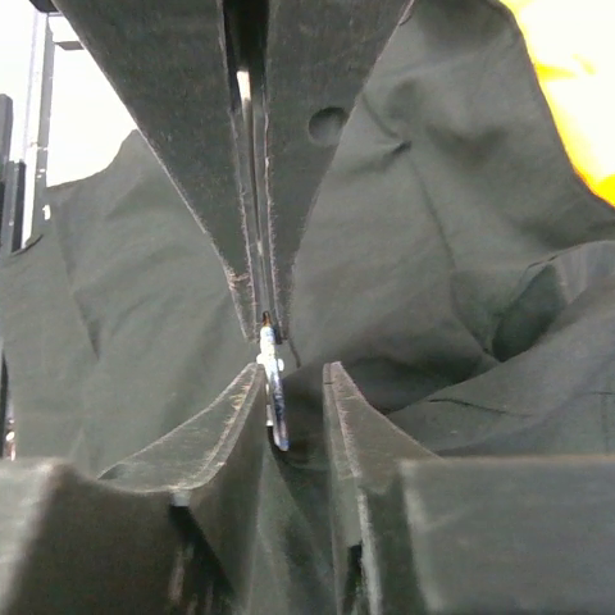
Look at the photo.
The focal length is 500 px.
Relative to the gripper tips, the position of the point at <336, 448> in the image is lower.
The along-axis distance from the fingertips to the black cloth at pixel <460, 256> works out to 0.137 metres.
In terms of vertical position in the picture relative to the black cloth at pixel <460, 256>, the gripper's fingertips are further down.
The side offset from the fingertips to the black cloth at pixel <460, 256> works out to 0.094 metres to the right.
